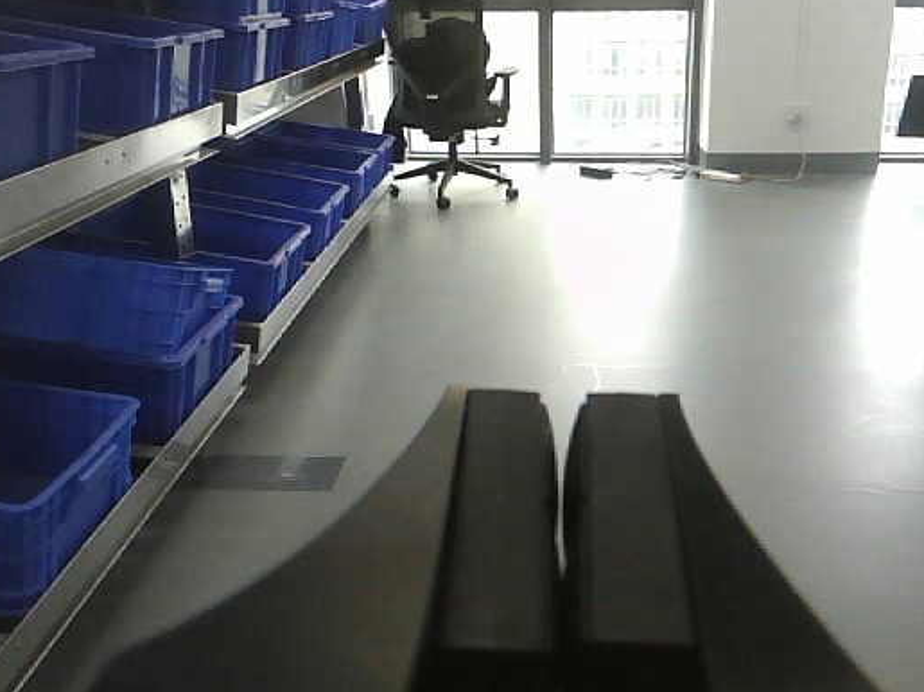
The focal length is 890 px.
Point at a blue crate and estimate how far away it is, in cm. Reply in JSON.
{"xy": [29, 74], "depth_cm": 111.3}
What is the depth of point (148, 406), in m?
1.51
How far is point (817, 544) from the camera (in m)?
1.64
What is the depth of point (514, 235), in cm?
353.6
